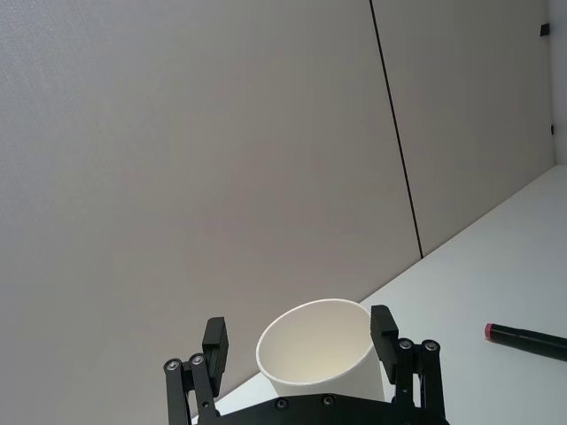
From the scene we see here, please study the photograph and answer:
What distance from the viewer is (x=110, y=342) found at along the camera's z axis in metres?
0.312

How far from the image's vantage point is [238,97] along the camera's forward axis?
34.6 cm

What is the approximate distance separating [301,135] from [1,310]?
12.24 inches

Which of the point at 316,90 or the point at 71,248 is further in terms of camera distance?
the point at 316,90

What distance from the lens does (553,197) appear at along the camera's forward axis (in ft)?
1.892

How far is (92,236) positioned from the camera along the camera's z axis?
11.64 inches

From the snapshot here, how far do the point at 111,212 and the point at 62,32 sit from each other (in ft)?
0.477

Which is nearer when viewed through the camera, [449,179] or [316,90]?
[316,90]

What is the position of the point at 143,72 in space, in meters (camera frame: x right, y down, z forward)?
(-0.122, -0.117, 0.299)

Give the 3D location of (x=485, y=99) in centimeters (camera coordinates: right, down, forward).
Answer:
(31.8, -17.0, 54.7)

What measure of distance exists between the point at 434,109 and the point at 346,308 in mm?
351

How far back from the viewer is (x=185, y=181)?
12.99 inches

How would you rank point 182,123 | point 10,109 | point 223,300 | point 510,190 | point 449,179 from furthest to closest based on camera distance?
point 510,190, point 449,179, point 223,300, point 182,123, point 10,109

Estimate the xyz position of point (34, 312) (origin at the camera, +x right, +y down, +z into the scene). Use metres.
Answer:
(-0.203, 0.085, 0.280)

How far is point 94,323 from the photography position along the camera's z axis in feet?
0.996

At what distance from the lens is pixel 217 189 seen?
1.136 ft

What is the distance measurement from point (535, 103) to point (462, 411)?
0.579 meters

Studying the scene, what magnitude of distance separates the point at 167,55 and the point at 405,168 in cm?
32.7

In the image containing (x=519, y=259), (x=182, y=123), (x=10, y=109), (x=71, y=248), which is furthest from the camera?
(x=519, y=259)

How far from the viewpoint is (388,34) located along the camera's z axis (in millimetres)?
432

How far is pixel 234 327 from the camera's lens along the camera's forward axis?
1.224 ft

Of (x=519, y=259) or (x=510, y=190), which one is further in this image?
(x=510, y=190)

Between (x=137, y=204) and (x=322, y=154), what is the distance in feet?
0.680
